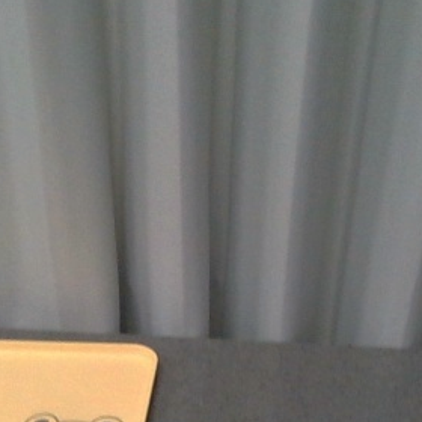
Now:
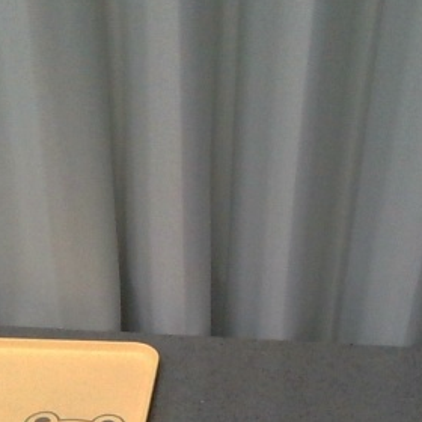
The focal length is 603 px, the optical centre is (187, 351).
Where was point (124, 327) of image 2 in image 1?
[123, 329]
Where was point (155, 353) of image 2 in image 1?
[154, 355]
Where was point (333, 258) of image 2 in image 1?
[332, 260]
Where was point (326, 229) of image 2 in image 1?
[324, 231]
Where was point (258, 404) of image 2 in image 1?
[257, 406]
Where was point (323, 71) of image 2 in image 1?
[321, 74]
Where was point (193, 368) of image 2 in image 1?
[192, 370]
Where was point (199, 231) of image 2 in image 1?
[198, 233]
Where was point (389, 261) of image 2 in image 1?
[387, 263]
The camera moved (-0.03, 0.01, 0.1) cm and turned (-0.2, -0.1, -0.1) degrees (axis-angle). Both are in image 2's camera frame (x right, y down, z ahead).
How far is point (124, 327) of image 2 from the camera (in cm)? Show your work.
Match in image 1: (123, 329)
Lens distortion: small
Without the rotation = (123, 329) rotated by (0.2, 0.1, 0.1) degrees = (124, 327)
Disparity in x = 124 - 124 = 0 px, too small to triangulate
Estimated depth ≈ 77.4 cm
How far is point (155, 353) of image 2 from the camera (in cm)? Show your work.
Match in image 1: (154, 355)
Lens distortion: small
Without the rotation = (154, 355) rotated by (0.2, 0.1, 0.1) degrees = (155, 353)
Disparity in x = 155 - 155 = 0 px, too small to triangulate
Estimated depth ≈ 67.5 cm
